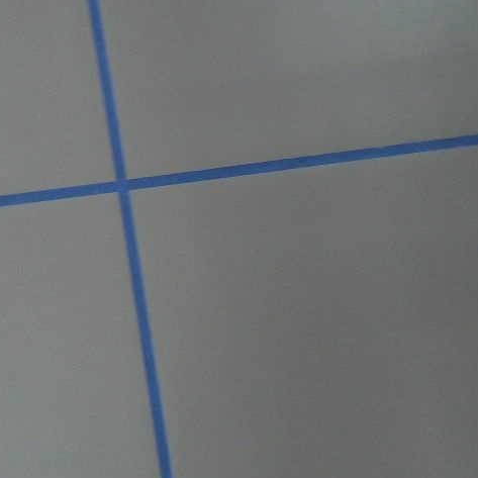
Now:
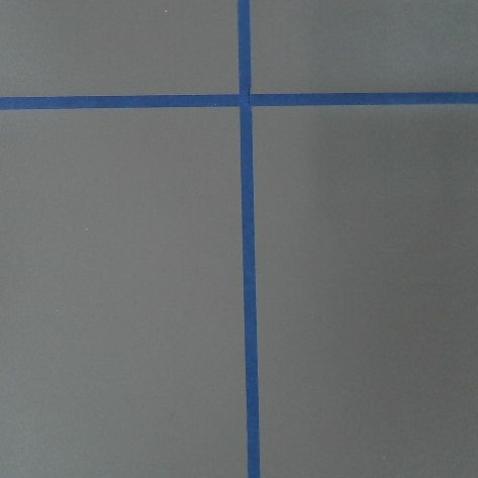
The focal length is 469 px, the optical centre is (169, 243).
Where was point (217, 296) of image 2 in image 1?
[119, 366]
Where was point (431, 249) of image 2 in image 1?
[306, 298]
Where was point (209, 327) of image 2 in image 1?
[115, 396]
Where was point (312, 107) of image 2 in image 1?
[184, 184]
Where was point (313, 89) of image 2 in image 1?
[183, 168]
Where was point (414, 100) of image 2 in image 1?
[274, 167]
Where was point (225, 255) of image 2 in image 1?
[121, 327]
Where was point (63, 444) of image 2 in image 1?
out of view
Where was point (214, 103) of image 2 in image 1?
[95, 191]
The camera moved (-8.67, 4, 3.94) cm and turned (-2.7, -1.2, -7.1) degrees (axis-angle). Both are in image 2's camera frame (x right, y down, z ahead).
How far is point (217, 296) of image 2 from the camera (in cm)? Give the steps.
In image 1: (119, 366)
Lens distortion: small
With the camera's turn undone = (119, 366) rotated by (2.7, 1.2, 7.1) degrees = (116, 336)
Shift in x = 116 − 217 = -101 px
Pixels from centre = 116 − 169 = -53 px
Depth = (focal length × move right − pixels from centre × move ahead) ÷ shift = (469 × (-8.67) − (-53) × 3.94) ÷ (-101) = (-4066.23 − (-208.82)) ÷ (-101) = -3857.41 ÷ (-101) = 38.2 cm
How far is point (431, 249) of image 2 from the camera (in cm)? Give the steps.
In image 1: (306, 298)
Lens distortion: small
With the camera's turn undone = (306, 298) rotated by (2.7, 1.2, 7.1) degrees = (309, 293)
Shift in x = 309 − 431 = -122 px
Pixels from centre = 309 − 169 = 140 px
Depth = (focal length × move right − pixels from centre × move ahead) ÷ shift = (469 × (-8.67) − 140 × 3.94) ÷ (-122) = (-4066.23 − 551.6) ÷ (-122) = -4617.83 ÷ (-122) = 37.9 cm
